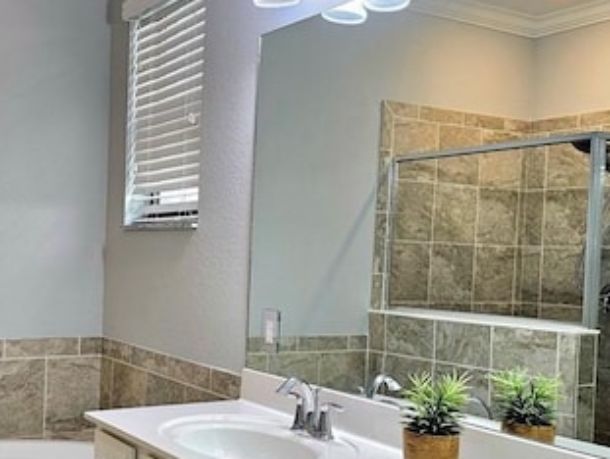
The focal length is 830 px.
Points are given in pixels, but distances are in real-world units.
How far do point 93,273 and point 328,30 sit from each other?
63.6 inches

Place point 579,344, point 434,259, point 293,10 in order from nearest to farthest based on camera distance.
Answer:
point 579,344 → point 434,259 → point 293,10

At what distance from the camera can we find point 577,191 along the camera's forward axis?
168 centimetres

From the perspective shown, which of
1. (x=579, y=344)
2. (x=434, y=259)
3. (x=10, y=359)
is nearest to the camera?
(x=579, y=344)

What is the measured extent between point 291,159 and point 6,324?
1.49m

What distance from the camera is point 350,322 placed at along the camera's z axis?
2.20m

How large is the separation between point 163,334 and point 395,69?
1.38m

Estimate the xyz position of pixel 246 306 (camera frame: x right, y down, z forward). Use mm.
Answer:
(-183, 239, 2548)

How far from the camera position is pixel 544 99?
1.74 meters

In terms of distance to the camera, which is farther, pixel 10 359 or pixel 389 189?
pixel 10 359

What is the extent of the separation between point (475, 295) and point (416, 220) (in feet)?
0.84

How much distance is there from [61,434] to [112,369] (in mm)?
339

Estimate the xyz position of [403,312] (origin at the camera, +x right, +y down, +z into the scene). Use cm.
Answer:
(23, 20, 207)

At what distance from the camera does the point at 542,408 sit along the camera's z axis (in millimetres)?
1717

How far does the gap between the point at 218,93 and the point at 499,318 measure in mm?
1289

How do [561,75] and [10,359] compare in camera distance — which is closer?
[561,75]

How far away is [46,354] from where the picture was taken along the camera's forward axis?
3271mm

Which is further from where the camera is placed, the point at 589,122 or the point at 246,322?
the point at 246,322

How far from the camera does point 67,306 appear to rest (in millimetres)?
3329

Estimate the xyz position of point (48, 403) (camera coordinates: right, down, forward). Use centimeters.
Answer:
(-104, 71, 327)

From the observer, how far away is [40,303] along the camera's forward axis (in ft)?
10.7

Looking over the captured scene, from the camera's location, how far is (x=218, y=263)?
8.82 feet

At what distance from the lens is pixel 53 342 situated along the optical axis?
3.29 m
